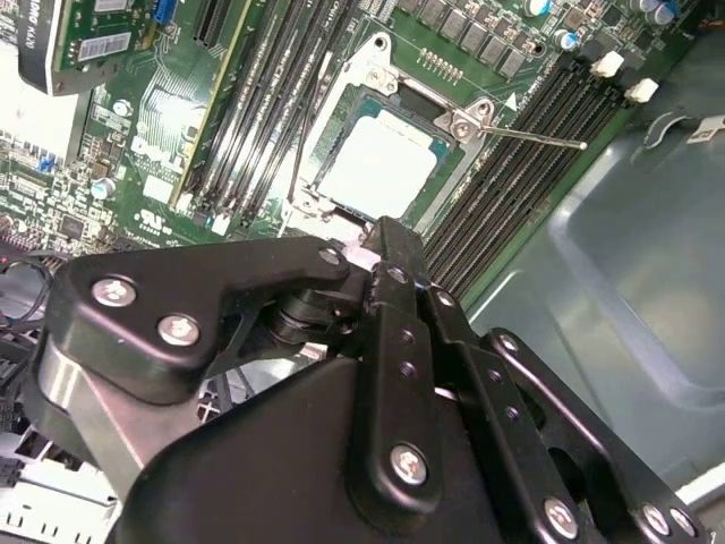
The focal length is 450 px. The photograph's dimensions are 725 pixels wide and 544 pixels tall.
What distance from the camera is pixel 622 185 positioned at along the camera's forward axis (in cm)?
20.6

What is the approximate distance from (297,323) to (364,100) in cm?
13.4

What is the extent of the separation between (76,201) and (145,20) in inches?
4.36

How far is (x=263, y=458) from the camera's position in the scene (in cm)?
6.1

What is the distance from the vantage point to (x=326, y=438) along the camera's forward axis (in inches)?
2.74

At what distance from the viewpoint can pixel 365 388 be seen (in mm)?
78

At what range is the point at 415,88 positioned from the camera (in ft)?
0.662

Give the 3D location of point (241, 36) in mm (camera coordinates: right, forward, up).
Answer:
(-46, 173, 90)

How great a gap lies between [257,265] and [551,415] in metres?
0.076

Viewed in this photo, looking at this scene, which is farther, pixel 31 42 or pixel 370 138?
pixel 370 138

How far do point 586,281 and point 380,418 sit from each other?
0.162 meters

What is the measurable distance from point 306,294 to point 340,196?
12.8 cm

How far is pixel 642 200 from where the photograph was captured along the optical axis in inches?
7.51

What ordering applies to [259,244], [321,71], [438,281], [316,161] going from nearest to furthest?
1. [259,244]
2. [321,71]
3. [316,161]
4. [438,281]

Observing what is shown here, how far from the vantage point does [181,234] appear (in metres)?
0.249

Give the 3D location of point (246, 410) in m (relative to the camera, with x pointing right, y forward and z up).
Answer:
(-0.017, 0.068, -0.022)

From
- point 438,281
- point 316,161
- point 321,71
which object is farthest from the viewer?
point 438,281

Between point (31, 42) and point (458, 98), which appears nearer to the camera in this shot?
point (31, 42)

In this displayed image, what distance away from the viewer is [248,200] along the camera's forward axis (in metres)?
0.234

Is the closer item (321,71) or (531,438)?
(531,438)

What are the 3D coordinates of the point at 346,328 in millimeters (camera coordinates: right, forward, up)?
(-4, 117, -15)

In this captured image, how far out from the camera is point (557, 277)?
0.215 m
